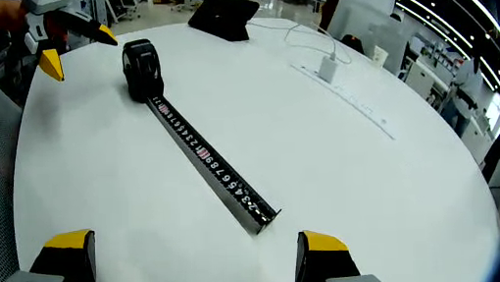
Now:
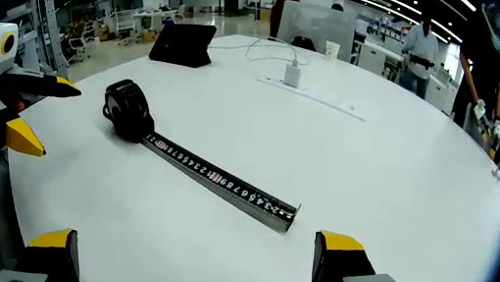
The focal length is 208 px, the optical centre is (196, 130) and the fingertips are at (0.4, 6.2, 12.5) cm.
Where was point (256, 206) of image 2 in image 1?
[232, 196]
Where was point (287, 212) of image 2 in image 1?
[263, 214]
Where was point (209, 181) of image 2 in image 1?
[195, 155]
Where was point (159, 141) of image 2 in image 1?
[163, 104]
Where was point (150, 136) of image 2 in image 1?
[156, 98]
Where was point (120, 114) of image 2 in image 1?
[130, 71]
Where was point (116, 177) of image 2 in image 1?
[114, 131]
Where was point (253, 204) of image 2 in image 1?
[230, 193]
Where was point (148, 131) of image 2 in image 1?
[156, 93]
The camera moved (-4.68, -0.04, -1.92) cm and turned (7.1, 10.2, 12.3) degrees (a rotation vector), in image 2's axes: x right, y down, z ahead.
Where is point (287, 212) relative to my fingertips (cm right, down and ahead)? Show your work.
Same point in image 1: (263, 214)
Lens distortion: too large to triangulate
Depth by eye ≈ 18.8 cm
Right of the camera ≈ 9.3 cm
Down from the camera ≈ 8.5 cm
From the fingertips = (right, down, depth) - fingertips = (9.3, 8.5, 18.8) - (0.4, 6.2, 12.5) = (8.9, 2.3, 6.3) cm
If I closed now, would that point be between the fingertips? no
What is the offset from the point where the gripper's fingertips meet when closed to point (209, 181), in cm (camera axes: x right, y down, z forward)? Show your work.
Same point in image 1: (195, 155)
Lens distortion: small
With the camera's turn undone = (195, 155) rotated by (-7.1, -10.2, -12.3) degrees = (166, 186)
Shift in x = 166 - 209 = -43 px
Pixels from centre = 166 - 196 = -30 px
Depth = (focal length × move right - pixels from centre × move ahead) / shift = (208 × (-4.68) - (-30) × (-1.92)) / (-43) = (-973.44 - 57.6) / (-43) = -1031.04 / (-43) = 24.0 cm
Right of the camera = (x - centre x) × depth / focal length = (209 - 196) × 24.0 / 208 = 1.5 cm
Down from the camera = (y - centre y) × depth / focal length = (181 - 130) × 24.0 / 208 = 5.9 cm
From the fingertips = (right, down, depth) - fingertips = (1.5, 5.9, 24.0) - (0.4, 6.2, 12.5) = (1.1, -0.3, 11.5) cm
If I closed now, would that point be between the fingertips? no
